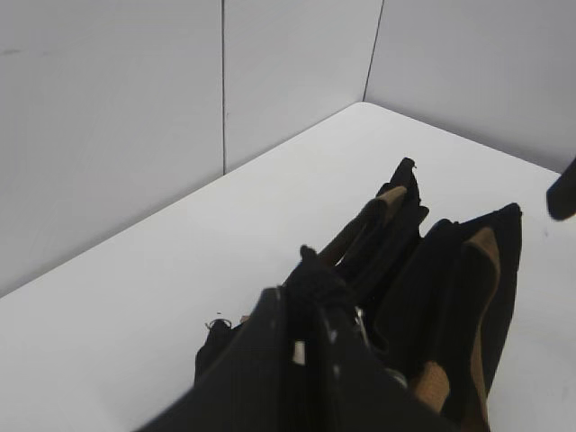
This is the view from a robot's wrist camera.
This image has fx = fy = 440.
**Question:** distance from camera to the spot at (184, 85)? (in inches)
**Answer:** About 19.2 in from the camera.

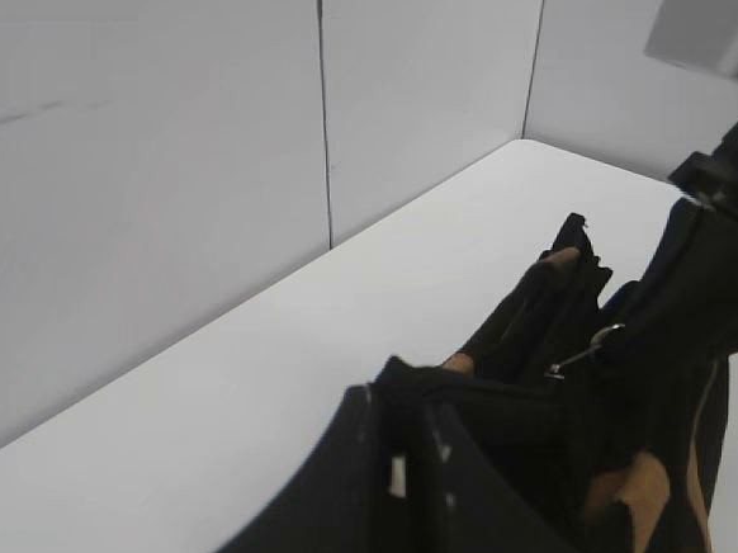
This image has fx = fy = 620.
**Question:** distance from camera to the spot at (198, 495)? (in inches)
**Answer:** About 16.4 in from the camera.

